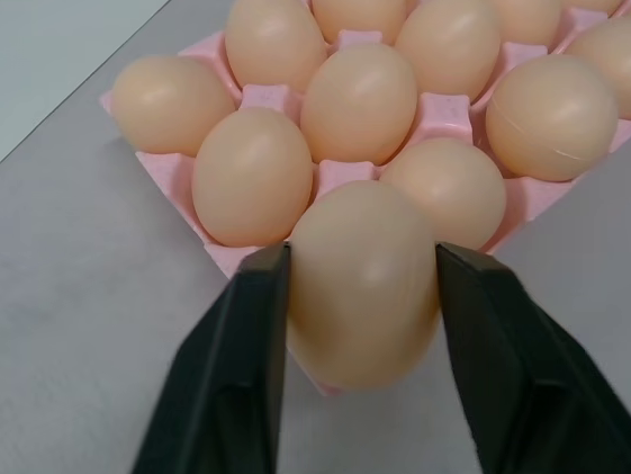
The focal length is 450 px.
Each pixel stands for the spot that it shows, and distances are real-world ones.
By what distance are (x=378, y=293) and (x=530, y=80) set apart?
0.087 metres

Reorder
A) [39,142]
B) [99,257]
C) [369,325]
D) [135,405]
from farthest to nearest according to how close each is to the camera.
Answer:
[39,142], [99,257], [135,405], [369,325]

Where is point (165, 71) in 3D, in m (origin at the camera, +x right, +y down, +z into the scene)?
(-0.049, -0.054, 0.145)

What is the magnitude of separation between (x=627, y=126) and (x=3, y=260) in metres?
0.224

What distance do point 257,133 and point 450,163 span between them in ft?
0.183

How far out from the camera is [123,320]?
0.146 m

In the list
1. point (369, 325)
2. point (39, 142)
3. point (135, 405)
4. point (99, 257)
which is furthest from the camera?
point (39, 142)

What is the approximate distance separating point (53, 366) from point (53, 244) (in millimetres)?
45

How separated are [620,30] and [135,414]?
0.202 metres

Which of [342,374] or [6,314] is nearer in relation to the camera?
[342,374]

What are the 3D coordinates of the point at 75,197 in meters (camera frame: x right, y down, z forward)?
(-0.092, -0.015, 0.170)

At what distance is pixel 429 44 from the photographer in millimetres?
152

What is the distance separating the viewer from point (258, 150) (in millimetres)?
125

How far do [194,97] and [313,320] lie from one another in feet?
0.289

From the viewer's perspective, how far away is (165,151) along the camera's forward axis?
144 millimetres

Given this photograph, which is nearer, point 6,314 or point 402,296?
point 402,296

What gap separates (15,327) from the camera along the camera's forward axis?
0.144 meters

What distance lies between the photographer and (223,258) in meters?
0.126

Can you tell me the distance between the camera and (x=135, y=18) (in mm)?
232

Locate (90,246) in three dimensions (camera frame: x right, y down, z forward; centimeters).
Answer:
(-8.1, 0.3, 15.9)

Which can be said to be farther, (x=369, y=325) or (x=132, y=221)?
(x=132, y=221)

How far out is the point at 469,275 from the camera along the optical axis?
84 millimetres

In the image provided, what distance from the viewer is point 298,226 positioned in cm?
11.7
